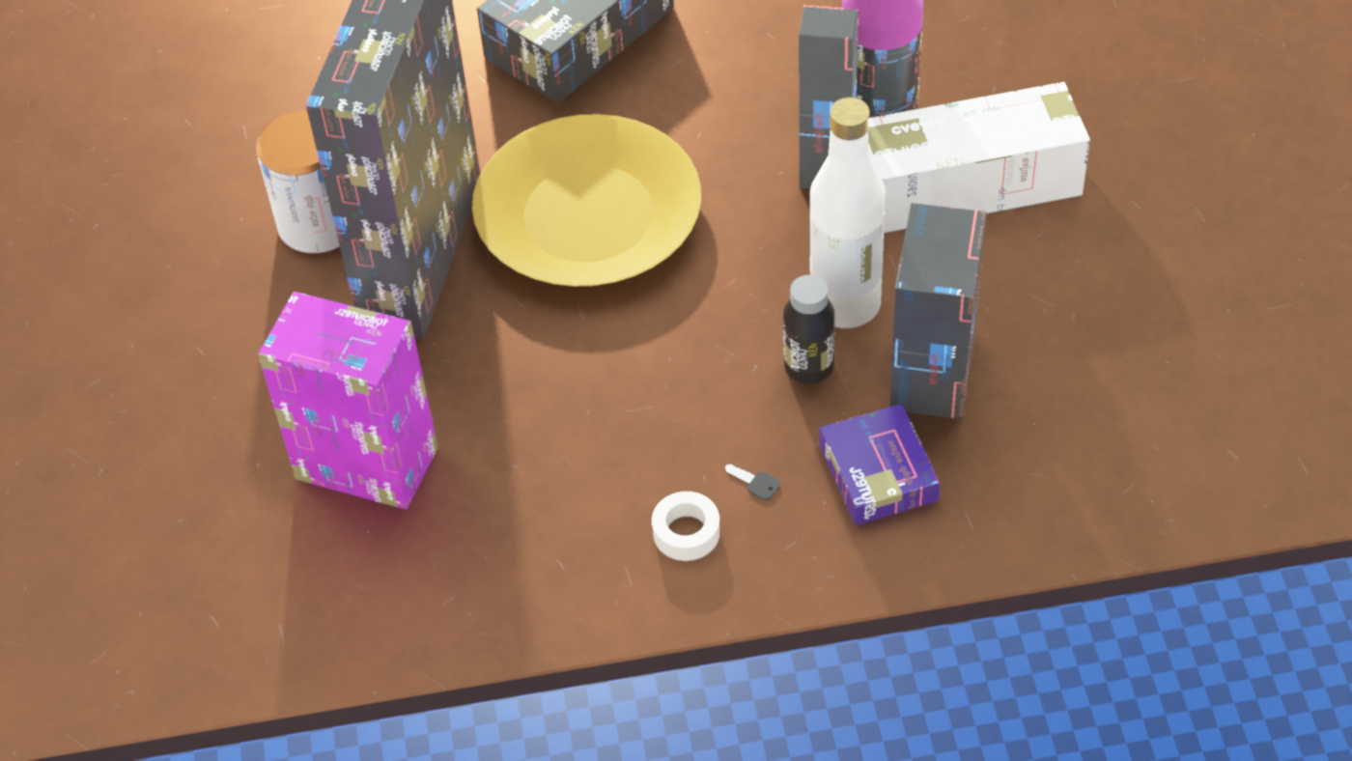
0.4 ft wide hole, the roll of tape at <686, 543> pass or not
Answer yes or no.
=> yes
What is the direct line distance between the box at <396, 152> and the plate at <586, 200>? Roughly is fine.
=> about 1 ft
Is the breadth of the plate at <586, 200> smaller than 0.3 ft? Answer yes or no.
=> no
